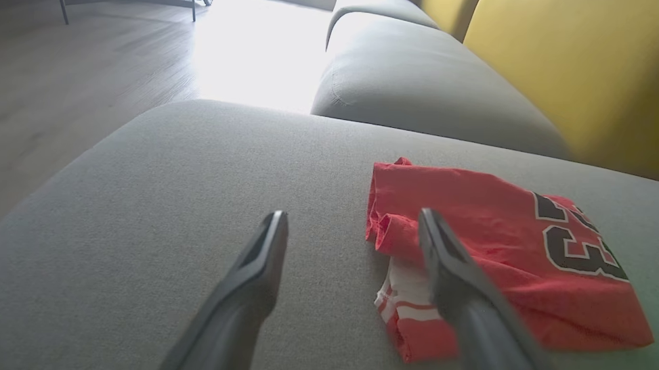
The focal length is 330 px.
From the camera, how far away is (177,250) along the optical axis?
10.28 inches

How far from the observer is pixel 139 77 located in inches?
54.49

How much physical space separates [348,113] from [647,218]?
495 millimetres

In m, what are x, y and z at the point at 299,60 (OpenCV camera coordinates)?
(-0.174, -0.715, 1.874)

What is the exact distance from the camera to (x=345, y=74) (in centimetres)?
74.4

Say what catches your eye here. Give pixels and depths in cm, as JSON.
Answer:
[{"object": "wood plank floor", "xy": [53, 83], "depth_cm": 124.2}, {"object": "grey-cushioned sofa", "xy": [433, 76], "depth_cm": 77.7}]

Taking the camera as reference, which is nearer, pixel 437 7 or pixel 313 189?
pixel 313 189

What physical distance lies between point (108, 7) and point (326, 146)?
96.77 inches

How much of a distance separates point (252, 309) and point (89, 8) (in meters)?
2.689

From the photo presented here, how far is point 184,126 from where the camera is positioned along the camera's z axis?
16.61 inches

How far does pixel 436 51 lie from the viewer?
3.279 ft

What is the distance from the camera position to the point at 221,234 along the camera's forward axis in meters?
0.278

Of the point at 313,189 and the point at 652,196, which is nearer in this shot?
the point at 313,189

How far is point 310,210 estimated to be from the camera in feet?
1.018

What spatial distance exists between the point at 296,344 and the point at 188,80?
145.1cm

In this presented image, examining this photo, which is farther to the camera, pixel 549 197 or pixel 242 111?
pixel 242 111

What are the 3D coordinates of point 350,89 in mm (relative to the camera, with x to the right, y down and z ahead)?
(44, -201, 687)

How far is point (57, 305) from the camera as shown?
0.220 m
